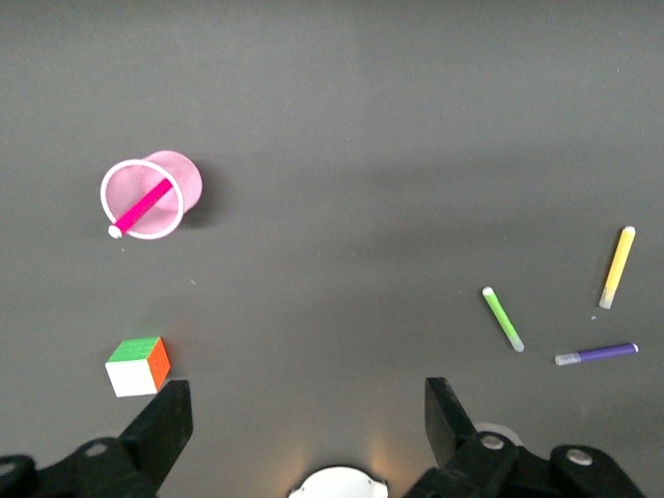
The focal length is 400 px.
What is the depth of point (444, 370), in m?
0.67
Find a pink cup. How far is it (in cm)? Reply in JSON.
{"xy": [130, 178], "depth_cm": 48.7}
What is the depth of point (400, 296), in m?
0.61
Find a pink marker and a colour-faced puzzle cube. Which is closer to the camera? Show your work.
Pink marker: at (128, 220), depth ≈ 44.9 cm
Colour-faced puzzle cube: at (139, 365), depth ≈ 57.5 cm
Depths: 44.9 < 57.5
Closer: pink marker
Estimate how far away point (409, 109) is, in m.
0.51
